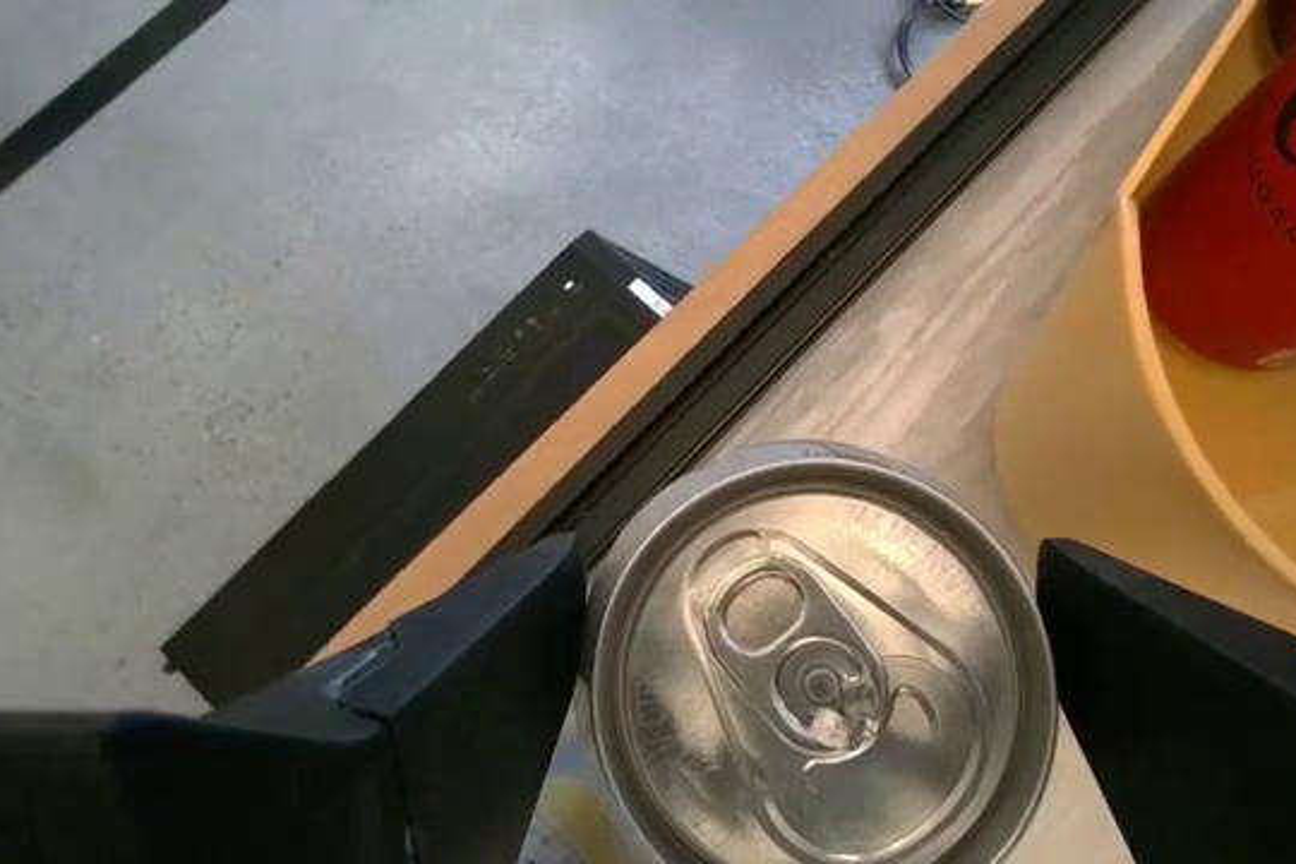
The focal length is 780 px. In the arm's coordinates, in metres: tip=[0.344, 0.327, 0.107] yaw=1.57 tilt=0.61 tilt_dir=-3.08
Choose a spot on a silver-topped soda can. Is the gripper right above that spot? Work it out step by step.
Silver-topped soda can: pixel (819, 654)
Where the gripper would land: (789, 575)
Error right in the image ≈ 0.003 m
Error up in the image ≈ -0.011 m
Image right, in the arm's axes = (cos(yaw), sin(yaw)) = (cos(1.57), sin(1.57)) = (0.001, 1.000)
Image up, in the arm's axes = (-sin(yaw), cos(yaw)) = (-1.000, 0.001)
Move = error right * image right + error up * image up = 0.003 * (0.001, 1.000) + (-0.011) * (-1.000, 0.001) = (0.011, 0.003) m
Target = tip + move = (0.344, 0.327) + (0.011, 0.003) = (0.355, 0.330) m
Length of the move = sqrt(0.011^2 + 0.003^2) = 0.011 m
Lined up (within 0.02 m)? 0.011 < 0.02, so yes
